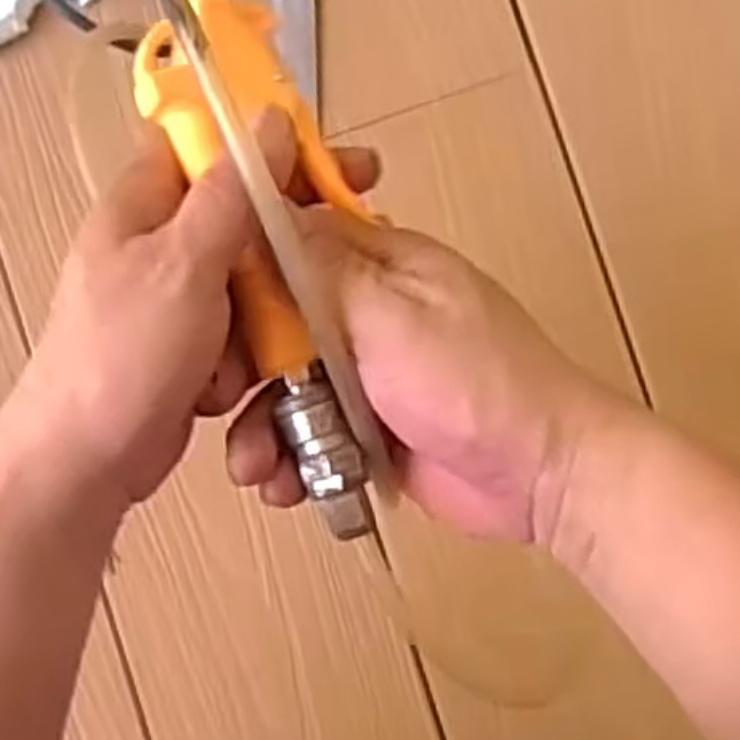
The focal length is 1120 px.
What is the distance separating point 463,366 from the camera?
32.9cm

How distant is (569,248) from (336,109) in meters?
0.143

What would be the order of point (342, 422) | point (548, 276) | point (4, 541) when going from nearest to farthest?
point (4, 541) < point (342, 422) < point (548, 276)

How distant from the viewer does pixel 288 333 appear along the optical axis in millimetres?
362

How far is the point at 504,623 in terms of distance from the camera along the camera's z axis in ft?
1.992

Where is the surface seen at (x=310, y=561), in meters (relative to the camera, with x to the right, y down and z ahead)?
(-0.033, 0.104, 0.607)

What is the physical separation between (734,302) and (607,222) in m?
0.077

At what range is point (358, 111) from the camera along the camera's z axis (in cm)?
60.0

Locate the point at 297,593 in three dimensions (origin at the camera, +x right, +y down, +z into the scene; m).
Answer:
(-0.040, 0.121, 0.607)

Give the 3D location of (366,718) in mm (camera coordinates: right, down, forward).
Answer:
(-3, 187, 606)

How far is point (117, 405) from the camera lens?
0.320 metres

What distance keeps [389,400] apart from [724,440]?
0.324 meters

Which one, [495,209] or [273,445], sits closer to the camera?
[273,445]

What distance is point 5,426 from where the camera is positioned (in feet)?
1.090

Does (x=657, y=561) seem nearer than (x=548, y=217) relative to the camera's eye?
Yes

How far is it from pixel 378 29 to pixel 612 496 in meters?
0.352

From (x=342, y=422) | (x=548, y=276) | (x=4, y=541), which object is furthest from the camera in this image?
(x=548, y=276)

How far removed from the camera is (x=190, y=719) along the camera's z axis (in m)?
0.610

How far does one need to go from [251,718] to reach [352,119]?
329 millimetres

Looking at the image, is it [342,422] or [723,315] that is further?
[723,315]

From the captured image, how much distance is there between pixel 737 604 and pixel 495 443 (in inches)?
3.00

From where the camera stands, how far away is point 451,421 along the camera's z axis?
332 millimetres

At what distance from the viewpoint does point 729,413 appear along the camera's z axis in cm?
61.1
